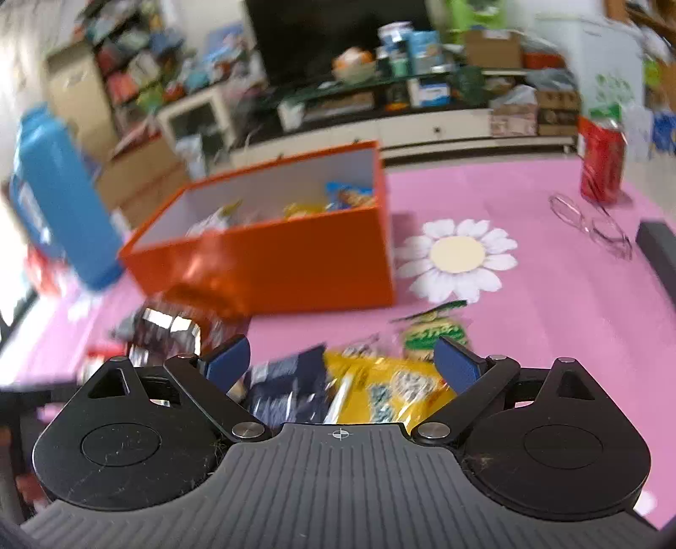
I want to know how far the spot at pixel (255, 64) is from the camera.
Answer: Roughly 1.57 m.
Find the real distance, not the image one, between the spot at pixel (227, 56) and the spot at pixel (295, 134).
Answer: Looks like 0.80 m.
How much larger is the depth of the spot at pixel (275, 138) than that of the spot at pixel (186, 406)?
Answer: Approximately 1.41 m.
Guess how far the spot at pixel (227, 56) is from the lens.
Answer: Somewhere near 1.53 m.
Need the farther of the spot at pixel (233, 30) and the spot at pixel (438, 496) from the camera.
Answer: Probably the spot at pixel (233, 30).
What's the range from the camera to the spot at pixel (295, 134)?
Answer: I'd say 1.45 m.
